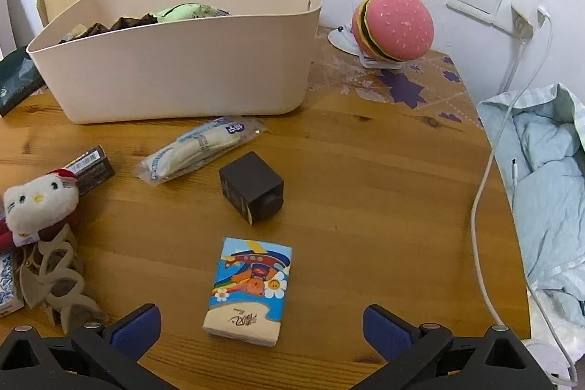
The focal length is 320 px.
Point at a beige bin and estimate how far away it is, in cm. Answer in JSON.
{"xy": [183, 71], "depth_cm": 23.6}
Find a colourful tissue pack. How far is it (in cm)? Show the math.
Location: (252, 290)
Endpoints: (238, 340), (261, 241)
Size in the image = √((261 - 238)² + (340 - 241)²) = 102 px
Real size ≈ 6.5 cm
Distance from the camera = focal length · real size / size in the image = 320 · 6.5 / 102 = 20.4 cm
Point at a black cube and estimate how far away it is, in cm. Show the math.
Location: (251, 190)
Endpoints: (231, 162), (276, 213)
Size in the image = √((276 - 231)² + (213 - 162)²) = 68 px
Real size ≈ 5.0 cm
Distance from the camera = focal length · real size / size in the image = 320 · 5.0 / 68 = 23.5 cm
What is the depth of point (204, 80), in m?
0.25
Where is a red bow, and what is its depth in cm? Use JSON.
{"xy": [66, 174], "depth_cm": 21.4}
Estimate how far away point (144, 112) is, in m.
0.28
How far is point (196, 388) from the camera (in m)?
0.18
